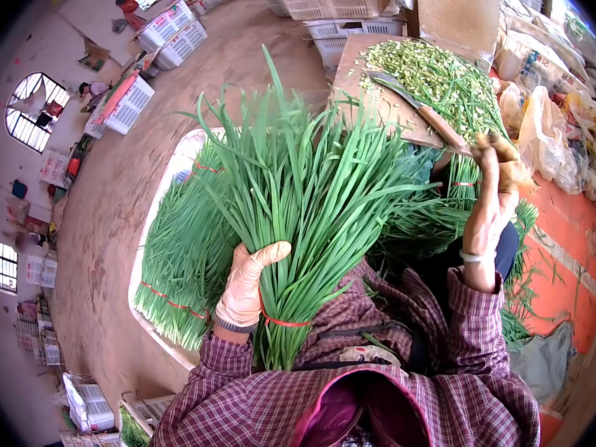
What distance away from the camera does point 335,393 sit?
0.193 metres

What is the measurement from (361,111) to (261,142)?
0.462 feet

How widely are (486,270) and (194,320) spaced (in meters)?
0.635

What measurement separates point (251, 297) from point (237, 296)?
0.73 inches

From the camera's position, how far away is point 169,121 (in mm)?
1401

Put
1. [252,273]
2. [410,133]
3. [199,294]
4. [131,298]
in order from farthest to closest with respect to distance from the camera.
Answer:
[131,298], [199,294], [410,133], [252,273]

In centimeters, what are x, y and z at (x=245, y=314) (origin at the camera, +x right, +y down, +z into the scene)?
(-7.2, 12.4, 29.0)

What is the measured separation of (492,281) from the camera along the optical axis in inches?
7.73

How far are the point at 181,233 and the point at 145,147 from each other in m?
1.430

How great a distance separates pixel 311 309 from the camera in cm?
32.3

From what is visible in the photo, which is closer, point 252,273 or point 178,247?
point 252,273

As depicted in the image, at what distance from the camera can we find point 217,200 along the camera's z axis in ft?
1.038

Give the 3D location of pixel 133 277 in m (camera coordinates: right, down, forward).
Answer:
(-0.556, 0.182, 0.614)

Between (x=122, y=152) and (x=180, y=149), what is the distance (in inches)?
67.64

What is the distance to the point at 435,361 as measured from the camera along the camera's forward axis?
0.281 metres

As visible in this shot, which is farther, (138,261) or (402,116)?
(138,261)

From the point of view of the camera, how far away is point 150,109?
1612 millimetres

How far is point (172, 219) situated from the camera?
0.591 metres

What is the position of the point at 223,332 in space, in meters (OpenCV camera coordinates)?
(-0.110, 0.158, 0.295)

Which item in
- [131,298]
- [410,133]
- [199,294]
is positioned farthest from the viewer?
[131,298]

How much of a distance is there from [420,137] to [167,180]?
0.762 m

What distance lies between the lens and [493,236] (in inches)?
7.09

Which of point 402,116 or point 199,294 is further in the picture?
point 199,294
